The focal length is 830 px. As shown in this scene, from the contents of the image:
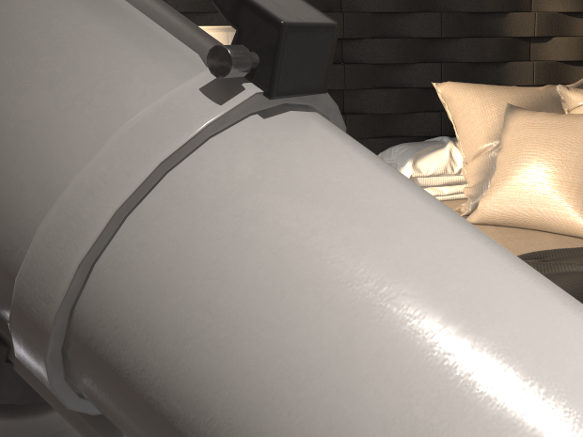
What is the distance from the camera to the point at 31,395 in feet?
0.89

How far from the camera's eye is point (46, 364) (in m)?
0.20

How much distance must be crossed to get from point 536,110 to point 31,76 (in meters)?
2.74

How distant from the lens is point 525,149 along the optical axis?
2474mm

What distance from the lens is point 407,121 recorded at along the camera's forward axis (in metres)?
3.39

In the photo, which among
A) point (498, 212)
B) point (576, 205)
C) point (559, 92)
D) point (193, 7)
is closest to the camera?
point (576, 205)

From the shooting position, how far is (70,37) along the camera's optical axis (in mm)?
210

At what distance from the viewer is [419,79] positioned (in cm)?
334

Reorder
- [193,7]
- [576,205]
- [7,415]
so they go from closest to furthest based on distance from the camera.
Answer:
1. [7,415]
2. [576,205]
3. [193,7]

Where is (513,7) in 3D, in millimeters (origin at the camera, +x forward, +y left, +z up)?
(3323, -913, 871)

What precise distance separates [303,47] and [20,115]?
2.6 inches

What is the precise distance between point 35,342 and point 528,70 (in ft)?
11.1

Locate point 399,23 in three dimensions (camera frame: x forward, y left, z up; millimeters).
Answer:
(3306, -434, 786)

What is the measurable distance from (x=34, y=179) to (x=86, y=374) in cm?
5

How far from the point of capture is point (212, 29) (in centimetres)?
255

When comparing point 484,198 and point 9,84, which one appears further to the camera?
point 484,198

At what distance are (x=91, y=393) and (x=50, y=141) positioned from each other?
0.20 ft

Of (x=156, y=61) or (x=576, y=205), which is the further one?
(x=576, y=205)

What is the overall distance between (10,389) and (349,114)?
3.14m

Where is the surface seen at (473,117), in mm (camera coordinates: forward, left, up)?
(2827, -632, 354)

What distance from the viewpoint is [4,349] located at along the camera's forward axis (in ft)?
0.84

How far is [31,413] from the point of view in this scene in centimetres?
28

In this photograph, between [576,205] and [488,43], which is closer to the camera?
[576,205]
